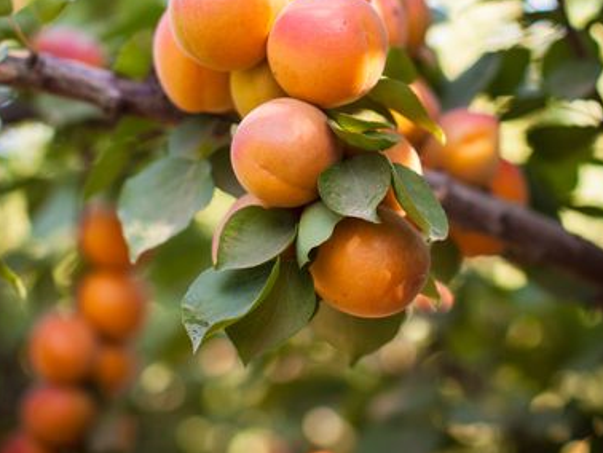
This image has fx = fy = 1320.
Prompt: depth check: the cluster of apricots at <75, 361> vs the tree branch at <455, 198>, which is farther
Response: the cluster of apricots

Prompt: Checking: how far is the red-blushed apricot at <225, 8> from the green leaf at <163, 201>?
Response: 3.7 inches

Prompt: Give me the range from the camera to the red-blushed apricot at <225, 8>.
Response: 19.6 inches

